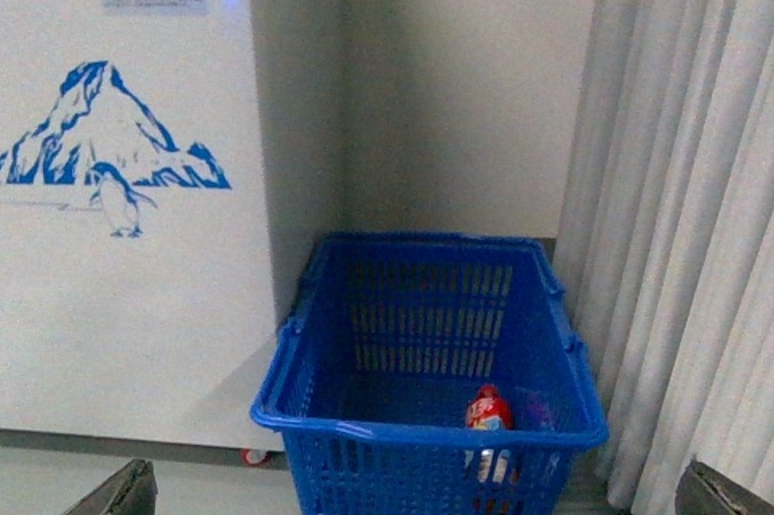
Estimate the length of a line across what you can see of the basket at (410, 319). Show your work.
True size: about 33.9 cm
Edges: (261, 389), (602, 412)
Size in the image = sqrt((602 - 261)^2 + (412 - 389)^2) = 342 px
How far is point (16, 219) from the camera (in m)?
0.697
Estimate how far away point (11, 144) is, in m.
0.653
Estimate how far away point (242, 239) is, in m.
0.697
